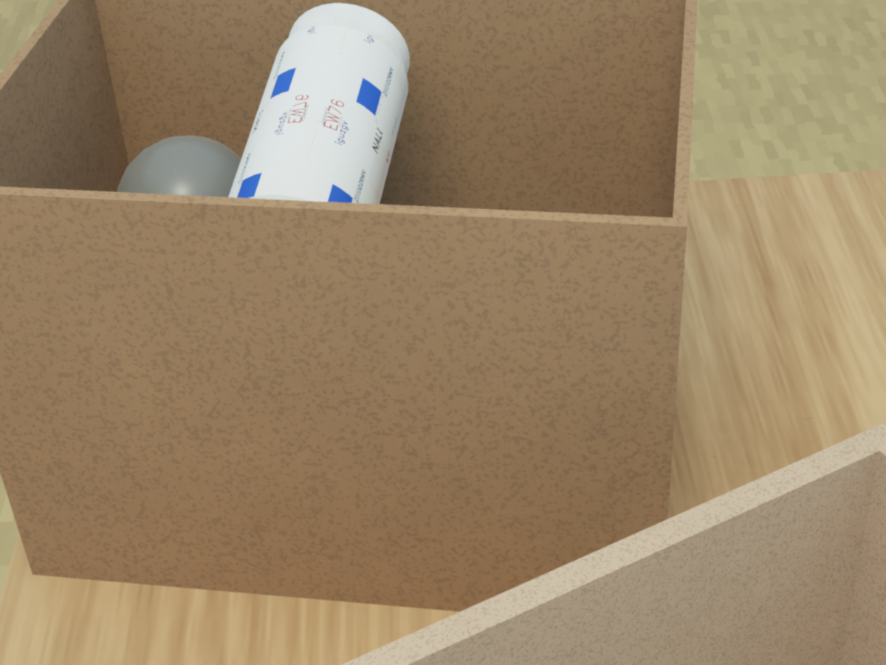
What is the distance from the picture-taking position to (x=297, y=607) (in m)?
0.698

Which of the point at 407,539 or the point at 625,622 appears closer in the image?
the point at 625,622

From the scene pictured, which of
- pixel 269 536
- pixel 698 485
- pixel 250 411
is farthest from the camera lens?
pixel 698 485

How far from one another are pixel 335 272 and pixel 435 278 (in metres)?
0.039

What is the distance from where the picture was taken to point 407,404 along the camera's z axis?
616 millimetres

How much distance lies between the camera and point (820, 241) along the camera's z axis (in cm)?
90.7

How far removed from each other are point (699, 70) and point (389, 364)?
230.0cm

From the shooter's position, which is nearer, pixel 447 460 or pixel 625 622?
pixel 625 622

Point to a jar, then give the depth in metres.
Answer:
(328, 111), 0.631 metres

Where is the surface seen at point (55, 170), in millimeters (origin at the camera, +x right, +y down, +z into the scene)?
(-183, -77, 708)

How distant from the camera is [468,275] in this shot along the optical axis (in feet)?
1.871

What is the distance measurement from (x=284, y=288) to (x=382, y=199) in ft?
0.699

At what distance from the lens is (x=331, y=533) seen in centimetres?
67.2

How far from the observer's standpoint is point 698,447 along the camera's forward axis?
0.770 m

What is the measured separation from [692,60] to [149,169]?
0.792 feet

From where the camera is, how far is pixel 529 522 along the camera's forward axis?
64.8 cm

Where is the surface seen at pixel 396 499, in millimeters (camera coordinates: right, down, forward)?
(-20, 72, 652)

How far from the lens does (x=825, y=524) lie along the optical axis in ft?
1.728
